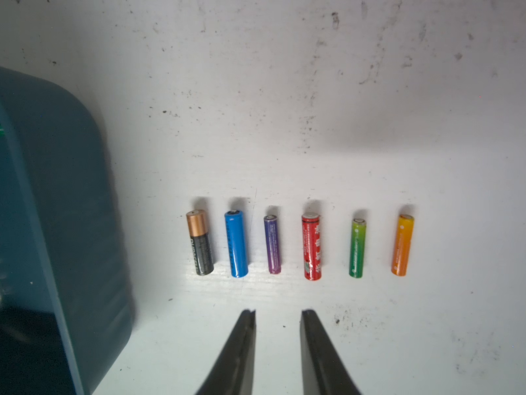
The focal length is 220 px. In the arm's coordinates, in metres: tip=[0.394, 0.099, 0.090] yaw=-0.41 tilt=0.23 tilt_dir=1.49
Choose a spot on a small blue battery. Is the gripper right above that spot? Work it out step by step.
Small blue battery: pixel (233, 217)
Spot straight below the gripper: (281, 240)
Error right in the image ≈ -0.035 m
Error up in the image ≈ 0.018 m
Image right, in the arm's axes = (cos(yaw), sin(yaw)) = (cos(-0.41), sin(-0.41)) = (0.917, -0.399)
Image up, in the arm's axes = (-sin(yaw), cos(yaw)) = (0.399, 0.917)
Move = error right · image right + error up · image up = -0.035 · (0.917, -0.399) + 0.018 · (0.399, 0.917) = (-0.025, 0.030) m
Goal = tip + move = (0.394, 0.099) + (-0.025, 0.030) = (0.369, 0.129) m
Distance to move = √((-0.025)² + 0.030²) = 0.039 m
Lined up (within 0.02 m)? 0.039 ≥ 0.02, so no
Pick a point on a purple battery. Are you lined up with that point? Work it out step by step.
Purple battery: pixel (271, 224)
Spot straight below the gripper: (281, 240)
Error right in the image ≈ -0.008 m
Error up in the image ≈ 0.013 m
Image right, in the arm's axes = (cos(yaw), sin(yaw)) = (cos(-0.41), sin(-0.41)) = (0.917, -0.399)
Image up, in the arm's axes = (-sin(yaw), cos(yaw)) = (0.399, 0.917)
Move = error right · image right + error up · image up = -0.008 · (0.917, -0.399) + 0.013 · (0.399, 0.917) = (-0.002, 0.015) m
Goal = tip + move = (0.394, 0.099) + (-0.002, 0.015) = (0.392, 0.114) m
Distance to move = √((-0.002)² + 0.015²) = 0.015 m
Lined up (within 0.02 m)? 0.015 < 0.02, so yes
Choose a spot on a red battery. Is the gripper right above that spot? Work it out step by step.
Red battery: pixel (310, 218)
Spot straight below the gripper: (281, 240)
Error right in the image ≈ 0.021 m
Error up in the image ≈ 0.019 m
Image right, in the arm's axes = (cos(yaw), sin(yaw)) = (cos(-0.41), sin(-0.41)) = (0.917, -0.399)
Image up, in the arm's axes = (-sin(yaw), cos(yaw)) = (0.399, 0.917)
Move = error right · image right + error up · image up = 0.021 · (0.917, -0.399) + 0.019 · (0.399, 0.917) = (0.027, 0.009) m
Goal = tip + move = (0.394, 0.099) + (0.027, 0.009) = (0.421, 0.108) m
Distance to move = √(0.027² + 0.009²) = 0.028 m
Lined up (within 0.02 m)? 0.028 ≥ 0.02, so no
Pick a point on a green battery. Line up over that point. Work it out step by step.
Green battery: pixel (358, 225)
Spot straight below the gripper: (281, 240)
Error right in the image ≈ 0.056 m
Error up in the image ≈ 0.014 m
Image right, in the arm's axes = (cos(yaw), sin(yaw)) = (cos(-0.41), sin(-0.41)) = (0.917, -0.399)
Image up, in the arm's axes = (-sin(yaw), cos(yaw)) = (0.399, 0.917)
Move = error right · image right + error up · image up = 0.056 · (0.917, -0.399) + 0.014 · (0.399, 0.917) = (0.057, -0.010) m
Goal = tip + move = (0.394, 0.099) + (0.057, -0.010) = (0.451, 0.089) m
Distance to move = √(0.057² + (-0.010)²) = 0.058 m
Lined up to begin with (within 0.02 m)? 0.058 ≥ 0.02, so no
